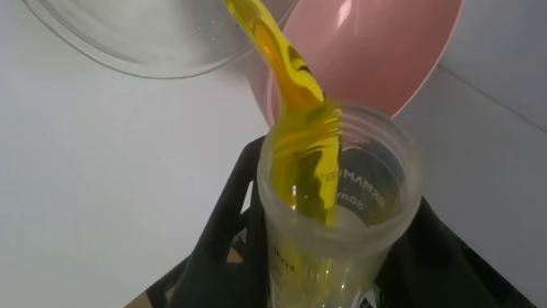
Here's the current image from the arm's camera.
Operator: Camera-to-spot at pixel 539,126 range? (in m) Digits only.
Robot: 0.333
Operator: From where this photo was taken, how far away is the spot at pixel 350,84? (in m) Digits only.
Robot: 0.282
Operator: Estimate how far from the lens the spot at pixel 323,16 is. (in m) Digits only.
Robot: 0.254
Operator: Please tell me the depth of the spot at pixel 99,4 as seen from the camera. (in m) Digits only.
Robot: 0.182
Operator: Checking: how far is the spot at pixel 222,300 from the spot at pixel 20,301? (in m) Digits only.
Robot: 0.299
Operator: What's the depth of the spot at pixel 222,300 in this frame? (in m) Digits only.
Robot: 0.069
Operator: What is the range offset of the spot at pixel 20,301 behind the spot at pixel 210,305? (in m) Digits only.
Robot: 0.215
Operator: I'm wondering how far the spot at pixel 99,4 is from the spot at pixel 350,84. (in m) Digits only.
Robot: 0.178
